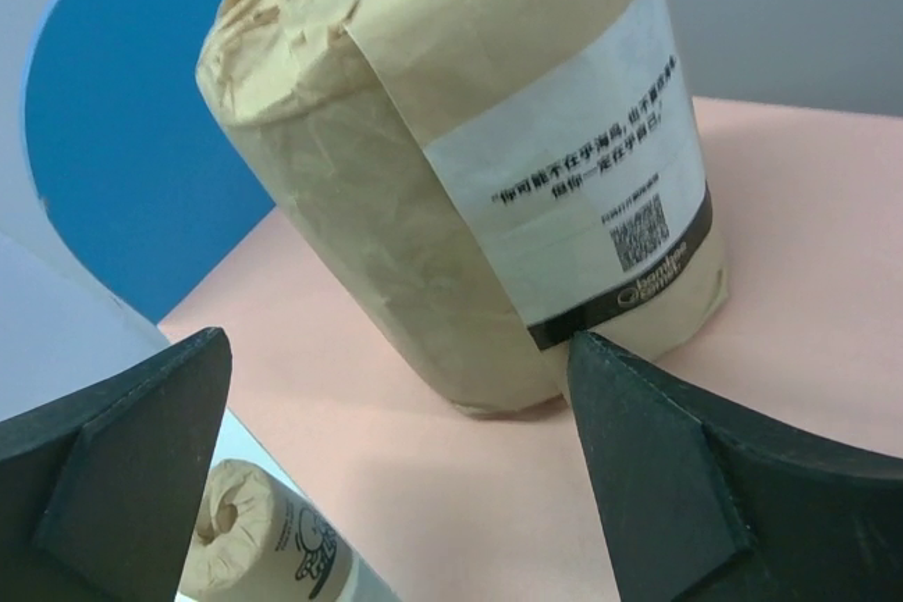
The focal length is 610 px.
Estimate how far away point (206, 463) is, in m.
0.13
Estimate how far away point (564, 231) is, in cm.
12.6
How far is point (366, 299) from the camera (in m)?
0.15
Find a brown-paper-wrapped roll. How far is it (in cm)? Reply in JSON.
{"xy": [441, 72], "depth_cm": 10.2}
